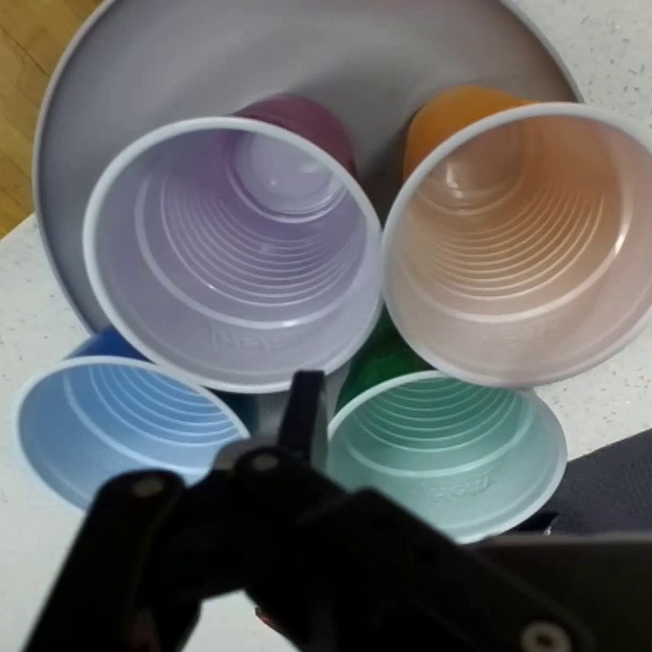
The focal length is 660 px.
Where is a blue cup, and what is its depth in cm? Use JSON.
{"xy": [118, 417], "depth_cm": 29.4}
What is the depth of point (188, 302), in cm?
24.3
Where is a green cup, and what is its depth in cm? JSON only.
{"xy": [448, 442], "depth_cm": 29.7}
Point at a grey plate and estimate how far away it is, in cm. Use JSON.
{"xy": [170, 60], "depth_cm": 28.2}
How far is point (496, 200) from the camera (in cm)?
29.9
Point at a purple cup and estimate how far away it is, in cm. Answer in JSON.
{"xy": [234, 232], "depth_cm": 28.9}
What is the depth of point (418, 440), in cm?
29.8
